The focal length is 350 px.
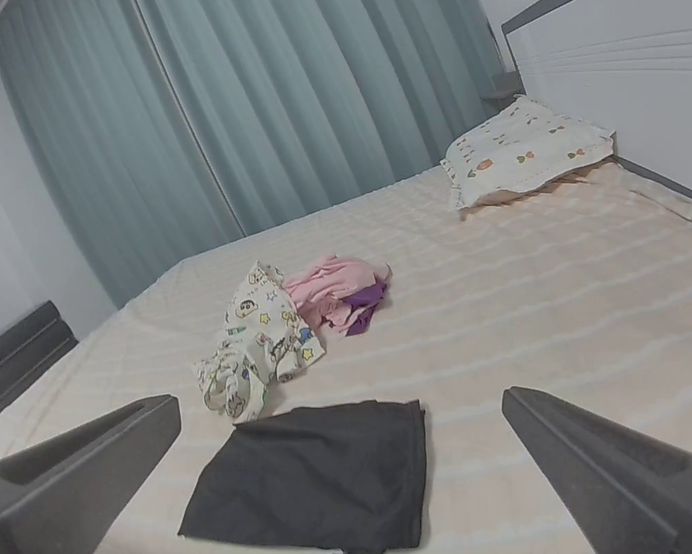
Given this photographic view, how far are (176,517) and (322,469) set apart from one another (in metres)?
0.231

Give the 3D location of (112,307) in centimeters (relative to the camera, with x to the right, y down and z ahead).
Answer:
(-200.5, 31.5, 271.3)

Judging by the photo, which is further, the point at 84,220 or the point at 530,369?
the point at 84,220

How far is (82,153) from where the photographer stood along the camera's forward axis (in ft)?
6.771

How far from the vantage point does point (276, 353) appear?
63.5 centimetres

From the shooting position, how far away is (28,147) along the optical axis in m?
2.115

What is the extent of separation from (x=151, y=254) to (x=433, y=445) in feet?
8.316

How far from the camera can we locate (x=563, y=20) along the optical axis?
26.26 inches

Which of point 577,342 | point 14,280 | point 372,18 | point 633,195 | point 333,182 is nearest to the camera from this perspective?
point 577,342

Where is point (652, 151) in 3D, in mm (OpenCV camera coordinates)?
(621, -226, 547)

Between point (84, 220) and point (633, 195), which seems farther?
point (84, 220)

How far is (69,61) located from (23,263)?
1.556 m

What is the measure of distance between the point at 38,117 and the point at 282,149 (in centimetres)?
210.0

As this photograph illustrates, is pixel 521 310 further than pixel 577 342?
Yes

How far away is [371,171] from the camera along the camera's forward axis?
1.814 metres

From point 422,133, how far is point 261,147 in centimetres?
88.5

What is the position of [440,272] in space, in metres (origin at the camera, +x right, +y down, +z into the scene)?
(0.190, -0.006, 0.708)

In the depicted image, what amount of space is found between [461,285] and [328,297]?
253mm

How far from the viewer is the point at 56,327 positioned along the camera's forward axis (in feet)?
7.335

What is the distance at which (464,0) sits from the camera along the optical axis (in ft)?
4.311

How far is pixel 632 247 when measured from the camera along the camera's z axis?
1.615 feet

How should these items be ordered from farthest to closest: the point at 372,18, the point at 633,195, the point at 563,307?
the point at 372,18 > the point at 633,195 > the point at 563,307

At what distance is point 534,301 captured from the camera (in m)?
0.516
